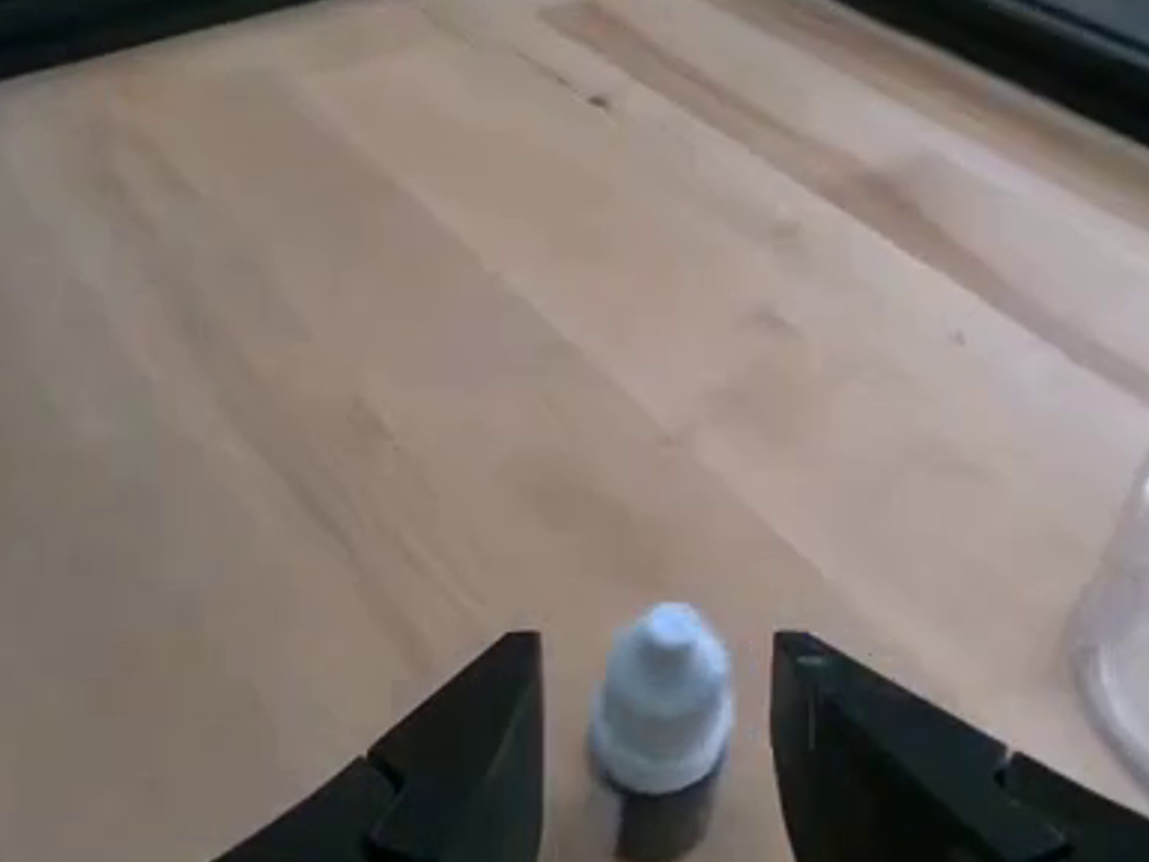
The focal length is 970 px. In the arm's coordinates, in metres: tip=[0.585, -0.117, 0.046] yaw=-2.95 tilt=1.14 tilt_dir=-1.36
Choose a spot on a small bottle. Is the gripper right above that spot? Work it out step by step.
Small bottle: pixel (661, 711)
Going straight down, the gripper lands at: (665, 674)
Gap right in the image ≈ -0.001 m
Gap up in the image ≈ -0.003 m
Image right, in the arm's axes = (cos(yaw), sin(yaw)) = (cos(-2.95), sin(-2.95)) = (-0.982, -0.190)
Image up, in the arm's axes = (-sin(yaw), cos(yaw)) = (0.190, -0.982)
Move = gap right × image right + gap up × image up = -0.001 × (-0.982, -0.190) + (-0.003) × (0.190, -0.982) = (0.000, 0.003) m
New position = tip + move = (0.585, -0.117) + (0.000, 0.003) = (0.585, -0.114) m
Length of the move = √(0.000² + 0.003²) = 0.003 m
Lined up (within 0.02 m)? 0.003 < 0.02, so yes
